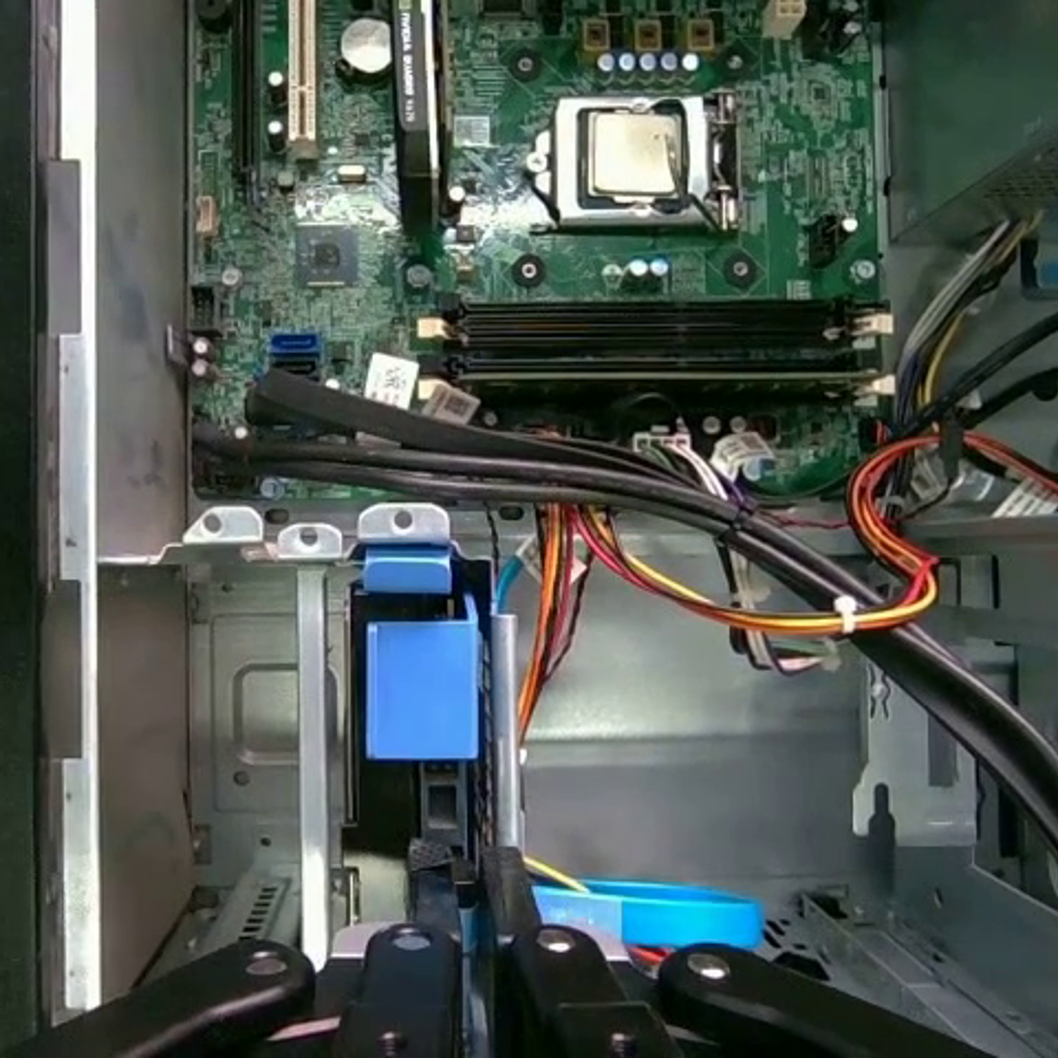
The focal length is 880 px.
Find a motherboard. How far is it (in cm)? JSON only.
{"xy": [508, 214], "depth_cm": 30.7}
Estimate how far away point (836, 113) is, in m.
0.309
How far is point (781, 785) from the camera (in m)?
0.317
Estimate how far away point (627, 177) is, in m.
0.301
